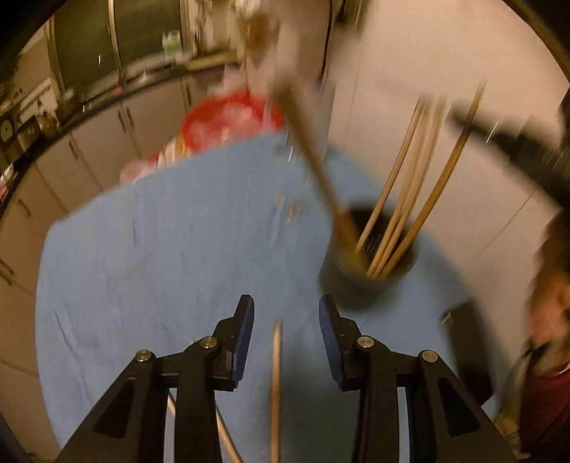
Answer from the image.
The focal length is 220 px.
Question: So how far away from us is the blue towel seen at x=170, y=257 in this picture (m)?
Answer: 0.266

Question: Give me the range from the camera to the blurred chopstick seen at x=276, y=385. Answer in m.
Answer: 0.181

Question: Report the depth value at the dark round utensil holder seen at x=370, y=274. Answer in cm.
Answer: 16.1

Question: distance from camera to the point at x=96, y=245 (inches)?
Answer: 10.6

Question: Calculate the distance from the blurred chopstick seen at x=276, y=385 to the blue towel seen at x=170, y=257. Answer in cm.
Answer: 20.7

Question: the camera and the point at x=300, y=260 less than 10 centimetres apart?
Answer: No

